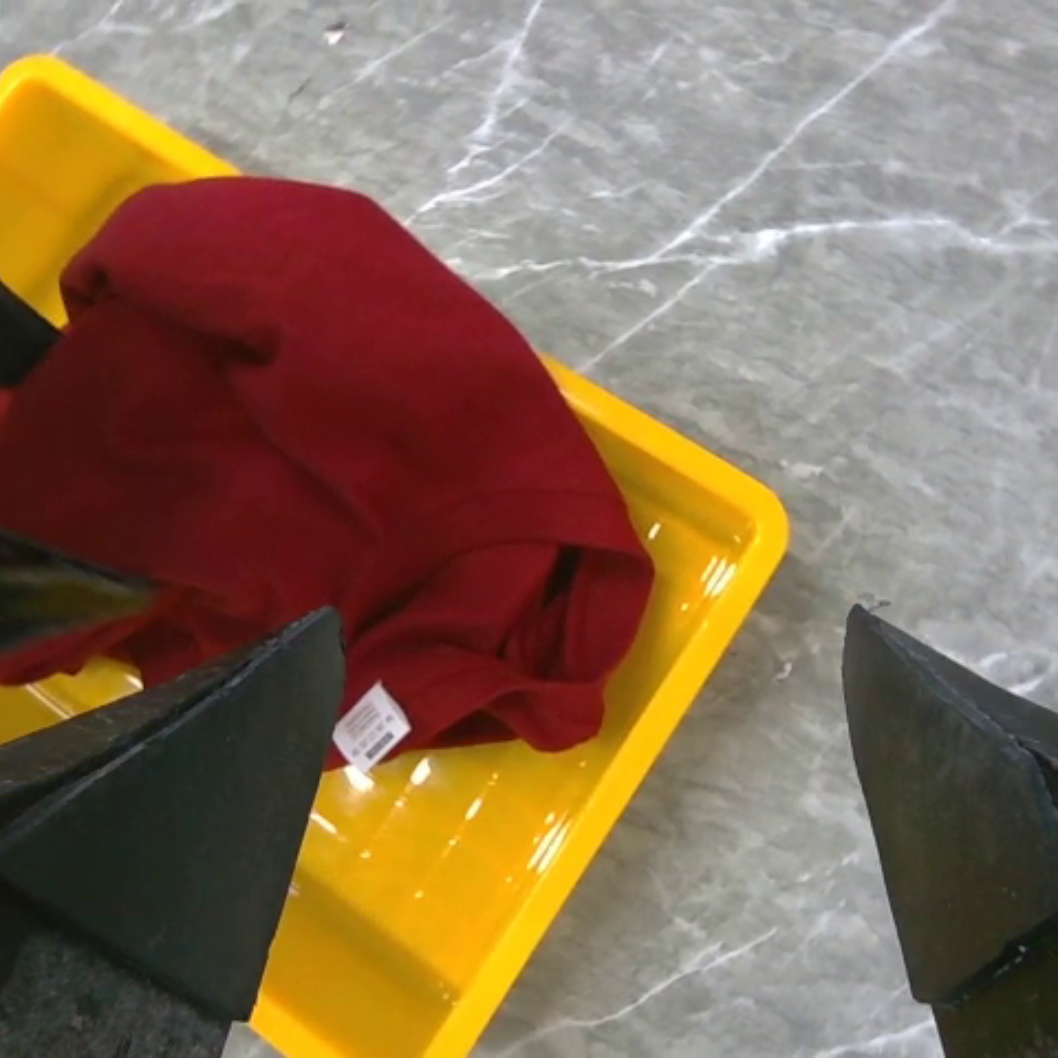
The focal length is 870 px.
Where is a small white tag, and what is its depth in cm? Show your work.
Pixel: (373, 726)
Endpoints: (344, 756), (397, 703)
Span in pixels = sqrt((397 - 344)^2 + (756 - 703)^2) = 75 px
Physical span: about 2.7 cm
Depth = focal length * physical span / span in pixels = 870 * 2.7 / 75 = 31.3 cm
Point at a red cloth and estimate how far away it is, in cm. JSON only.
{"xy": [281, 419], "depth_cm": 27.9}
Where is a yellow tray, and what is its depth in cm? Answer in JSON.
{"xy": [441, 860], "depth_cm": 35.1}
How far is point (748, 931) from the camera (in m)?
0.337
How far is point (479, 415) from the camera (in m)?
0.303
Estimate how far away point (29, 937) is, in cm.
7.2
